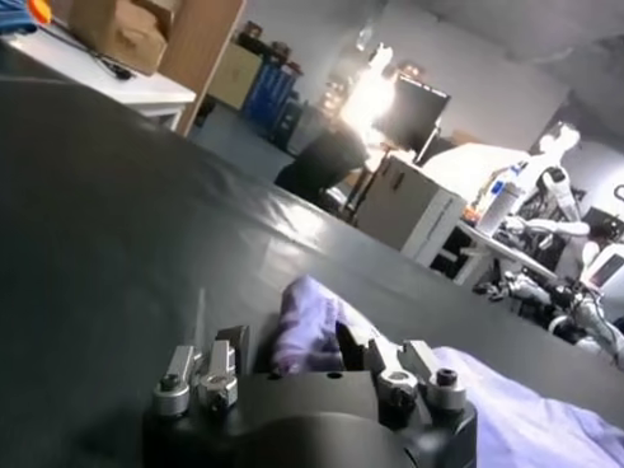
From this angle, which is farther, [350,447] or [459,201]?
[459,201]

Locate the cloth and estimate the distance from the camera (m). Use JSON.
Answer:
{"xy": [310, 324], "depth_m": 0.258}

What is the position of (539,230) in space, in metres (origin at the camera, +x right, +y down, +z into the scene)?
(1.406, -0.019, 2.700)

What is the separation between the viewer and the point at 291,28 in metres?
7.04

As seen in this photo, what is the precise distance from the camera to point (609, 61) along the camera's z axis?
668.6cm

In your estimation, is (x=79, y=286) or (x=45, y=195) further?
(x=45, y=195)

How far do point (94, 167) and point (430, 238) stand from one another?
3.862 ft

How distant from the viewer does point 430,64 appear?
7111 mm

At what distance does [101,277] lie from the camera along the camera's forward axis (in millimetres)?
229

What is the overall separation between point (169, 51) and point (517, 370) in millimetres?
2202

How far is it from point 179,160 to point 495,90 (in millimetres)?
7553

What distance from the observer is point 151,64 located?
97.5cm

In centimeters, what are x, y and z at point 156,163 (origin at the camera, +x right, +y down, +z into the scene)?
(-16.6, -7.5, 43.5)

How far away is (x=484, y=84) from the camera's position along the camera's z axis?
7008mm

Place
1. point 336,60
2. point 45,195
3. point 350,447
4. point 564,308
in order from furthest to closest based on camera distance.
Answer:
1. point 336,60
2. point 564,308
3. point 45,195
4. point 350,447

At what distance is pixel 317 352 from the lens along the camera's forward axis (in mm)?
244

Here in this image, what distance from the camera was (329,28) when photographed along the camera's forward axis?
694.0cm

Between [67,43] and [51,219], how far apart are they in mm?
769
